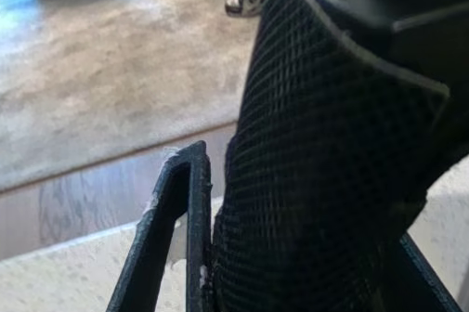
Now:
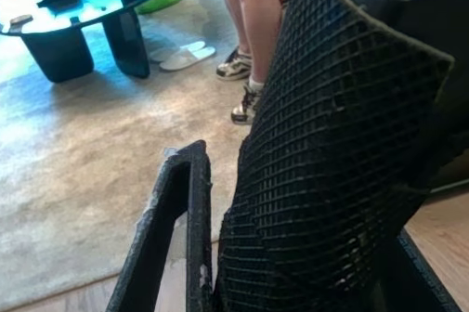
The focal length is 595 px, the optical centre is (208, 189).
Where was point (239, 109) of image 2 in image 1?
[233, 0]
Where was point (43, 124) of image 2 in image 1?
[24, 17]
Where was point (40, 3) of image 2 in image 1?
out of view
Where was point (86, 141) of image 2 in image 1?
[69, 33]
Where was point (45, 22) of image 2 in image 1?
out of view
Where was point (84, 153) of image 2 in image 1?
[67, 45]
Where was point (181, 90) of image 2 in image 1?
out of view
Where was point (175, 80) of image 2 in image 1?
out of view
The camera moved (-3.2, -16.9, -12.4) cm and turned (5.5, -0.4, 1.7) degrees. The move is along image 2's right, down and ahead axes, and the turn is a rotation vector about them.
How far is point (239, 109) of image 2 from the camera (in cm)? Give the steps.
Match in image 1: (233, 0)
Lens distortion: small
With the camera's turn undone = (233, 0) rotated by (-5.5, 0.4, -1.7) degrees = (232, 60)
Parallax in y = 60 - 109 = -49 px
Pixels from centre = 60 - 189 = -129 px
Depth = (focal length · move down - pixels from centre · move ahead) / parallax = (595 · (-16.9) - (-129) · (-12.4)) / (-49) = (-10055.5 - 1599.6) / (-49) = -11655.1 / (-49) = 237.9 cm
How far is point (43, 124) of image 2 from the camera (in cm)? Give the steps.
Match in image 1: (24, 17)
Lens distortion: small
With the camera's turn undone = (24, 17) rotated by (-5.5, 0.4, -1.7) degrees = (28, 83)
Parallax in y = 83 - 124 = -41 px
Pixels from centre = 83 - 189 = -106 px
Depth = (focal length · move down - pixels from centre · move ahead) / parallax = (595 · (-16.9) - (-106) · (-12.4)) / (-41) = (-10055.5 - 1314.4) / (-41) = -11369.9 / (-41) = 277.3 cm
